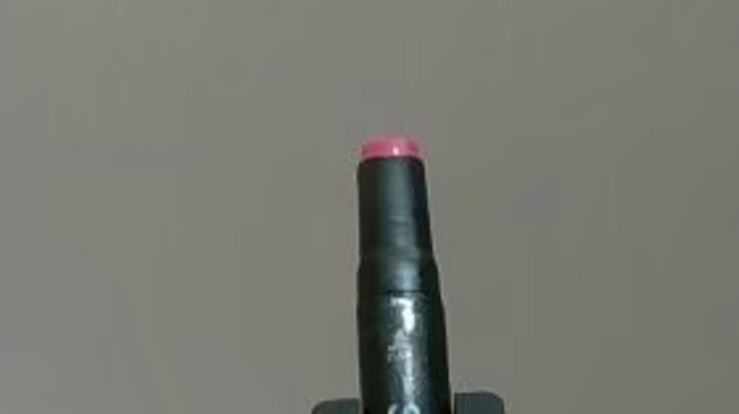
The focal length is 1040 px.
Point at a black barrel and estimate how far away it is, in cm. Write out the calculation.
Pixel: (397, 309)
Opposite edges: (359, 391), (449, 387)
Size in the image = sqrt((449 - 359)^2 + (391 - 387)^2) = 90 px
Physical size ≈ 1.3 cm
Distance from the camera = focal length * physical size / size in the image = 1040 * 1.3 / 90 = 15.0 cm
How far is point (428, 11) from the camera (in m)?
0.282
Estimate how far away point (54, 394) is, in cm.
32.4
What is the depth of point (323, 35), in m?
0.289
